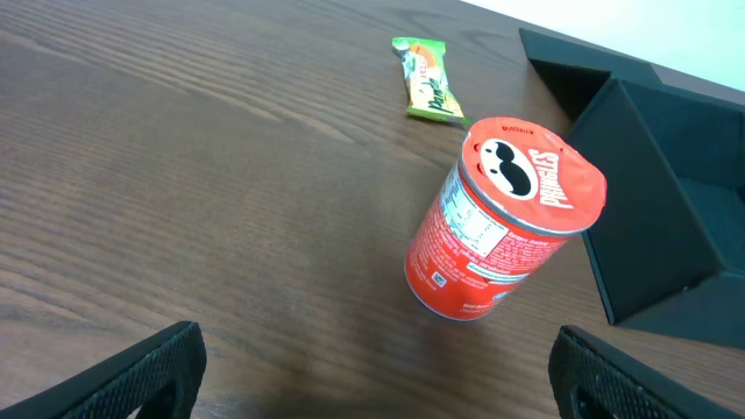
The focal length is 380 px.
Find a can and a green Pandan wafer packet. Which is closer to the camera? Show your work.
Can: at (520, 197), depth ≈ 16.4 cm
Green Pandan wafer packet: at (433, 104), depth ≈ 32.8 cm
Comparison: 16.4 < 32.8
Closer to the camera: can
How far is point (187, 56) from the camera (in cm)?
32.6
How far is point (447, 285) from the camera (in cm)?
20.7
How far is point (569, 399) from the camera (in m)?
0.086
